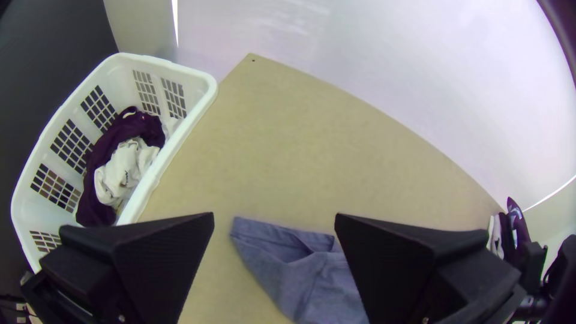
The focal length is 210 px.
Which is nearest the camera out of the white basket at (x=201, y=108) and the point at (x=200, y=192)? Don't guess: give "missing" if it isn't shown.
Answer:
The point at (x=200, y=192)
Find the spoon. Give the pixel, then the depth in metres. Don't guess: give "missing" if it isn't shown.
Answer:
missing
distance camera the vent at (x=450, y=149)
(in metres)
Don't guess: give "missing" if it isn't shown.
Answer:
missing
